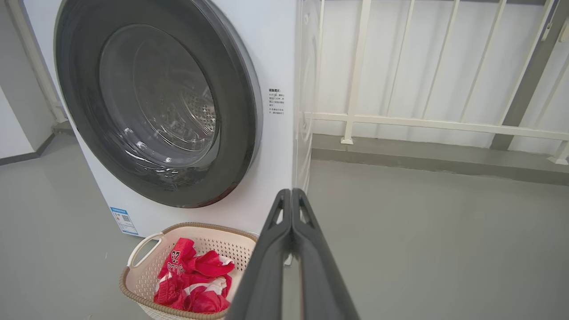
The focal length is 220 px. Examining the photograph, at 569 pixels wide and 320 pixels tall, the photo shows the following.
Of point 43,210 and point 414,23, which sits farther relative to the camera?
point 414,23

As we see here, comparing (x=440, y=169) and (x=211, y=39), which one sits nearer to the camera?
(x=211, y=39)

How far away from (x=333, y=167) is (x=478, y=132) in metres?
0.82

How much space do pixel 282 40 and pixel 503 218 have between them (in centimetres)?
101.8

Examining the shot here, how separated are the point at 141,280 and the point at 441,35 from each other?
1550 mm

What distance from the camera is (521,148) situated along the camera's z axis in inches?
47.25

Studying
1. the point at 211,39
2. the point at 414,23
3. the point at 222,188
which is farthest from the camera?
the point at 414,23

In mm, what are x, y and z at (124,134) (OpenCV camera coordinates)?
(-396, -63, 543)

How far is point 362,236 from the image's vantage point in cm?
72.3

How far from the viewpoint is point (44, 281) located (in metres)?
0.59

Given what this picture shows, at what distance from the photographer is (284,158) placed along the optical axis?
45.8 cm

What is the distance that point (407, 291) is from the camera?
1.783 feet

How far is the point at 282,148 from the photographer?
449mm

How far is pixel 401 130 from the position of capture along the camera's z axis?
130.9cm

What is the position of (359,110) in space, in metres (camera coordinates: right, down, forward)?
(0.469, -0.293, 1.292)

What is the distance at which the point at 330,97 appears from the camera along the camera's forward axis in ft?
4.27

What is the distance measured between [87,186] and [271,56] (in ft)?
3.89

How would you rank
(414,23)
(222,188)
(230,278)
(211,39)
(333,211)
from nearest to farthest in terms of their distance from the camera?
(211,39) → (222,188) → (230,278) → (333,211) → (414,23)

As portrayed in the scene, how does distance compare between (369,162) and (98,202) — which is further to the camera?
(369,162)

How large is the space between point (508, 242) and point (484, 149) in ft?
2.51

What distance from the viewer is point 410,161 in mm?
1169

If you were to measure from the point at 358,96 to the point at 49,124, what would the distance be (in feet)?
6.86

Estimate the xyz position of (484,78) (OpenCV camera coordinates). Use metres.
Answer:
(1.089, -0.435, 1.109)
